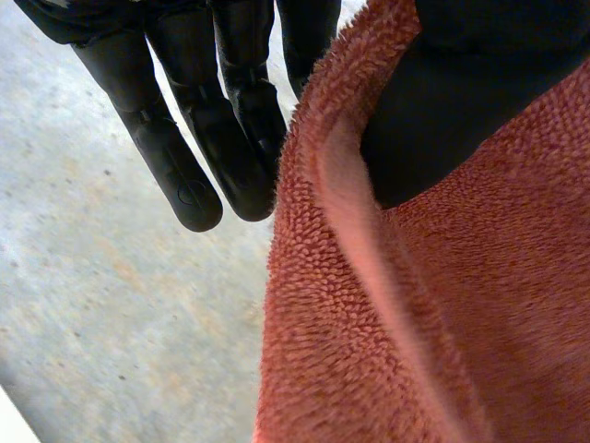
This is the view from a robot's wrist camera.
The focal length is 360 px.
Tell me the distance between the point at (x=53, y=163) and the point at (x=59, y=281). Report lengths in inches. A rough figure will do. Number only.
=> 8
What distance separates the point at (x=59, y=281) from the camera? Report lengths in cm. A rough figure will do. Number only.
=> 55
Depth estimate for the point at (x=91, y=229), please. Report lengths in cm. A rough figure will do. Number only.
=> 57
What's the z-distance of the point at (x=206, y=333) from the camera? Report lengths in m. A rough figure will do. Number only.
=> 0.54
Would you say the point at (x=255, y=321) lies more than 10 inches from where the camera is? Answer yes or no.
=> yes
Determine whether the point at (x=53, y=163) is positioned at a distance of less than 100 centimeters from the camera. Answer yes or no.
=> yes
